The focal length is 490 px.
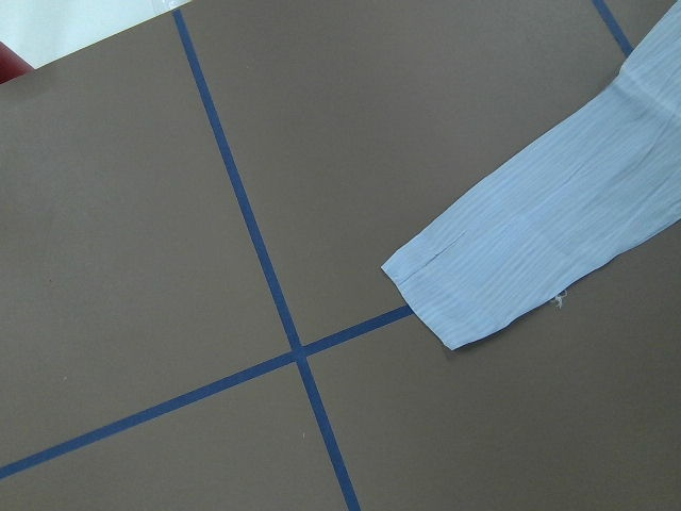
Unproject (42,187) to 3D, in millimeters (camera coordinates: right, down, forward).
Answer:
(-315, -74, 520)

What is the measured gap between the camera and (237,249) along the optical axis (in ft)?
1.583

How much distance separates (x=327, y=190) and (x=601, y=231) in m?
0.255

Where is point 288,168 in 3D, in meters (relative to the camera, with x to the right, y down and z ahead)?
(-0.052, -0.089, 0.493)

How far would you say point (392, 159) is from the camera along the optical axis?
483 millimetres

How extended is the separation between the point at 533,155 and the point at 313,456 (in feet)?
1.123

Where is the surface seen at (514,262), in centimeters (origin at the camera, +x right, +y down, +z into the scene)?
(15.7, 0.4, 44.9)

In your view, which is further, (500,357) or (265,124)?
(265,124)

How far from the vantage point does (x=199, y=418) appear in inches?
17.88

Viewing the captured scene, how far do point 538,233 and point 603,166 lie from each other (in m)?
0.089

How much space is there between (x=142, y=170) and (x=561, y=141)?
1.366 feet

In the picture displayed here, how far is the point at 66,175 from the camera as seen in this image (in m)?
0.520

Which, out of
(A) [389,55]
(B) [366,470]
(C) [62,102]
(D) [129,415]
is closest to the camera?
(B) [366,470]

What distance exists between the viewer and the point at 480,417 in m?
0.428

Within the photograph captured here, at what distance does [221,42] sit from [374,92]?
176mm

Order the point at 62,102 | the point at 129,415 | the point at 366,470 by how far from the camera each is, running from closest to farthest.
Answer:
the point at 366,470 < the point at 129,415 < the point at 62,102

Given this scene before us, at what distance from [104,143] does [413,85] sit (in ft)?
1.073

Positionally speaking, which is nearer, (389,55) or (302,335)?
(302,335)

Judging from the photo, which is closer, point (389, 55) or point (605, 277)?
point (605, 277)

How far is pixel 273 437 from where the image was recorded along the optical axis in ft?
1.456

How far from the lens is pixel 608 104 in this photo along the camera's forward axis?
1.540ft

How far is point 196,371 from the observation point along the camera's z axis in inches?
18.25

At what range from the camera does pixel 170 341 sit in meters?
0.472
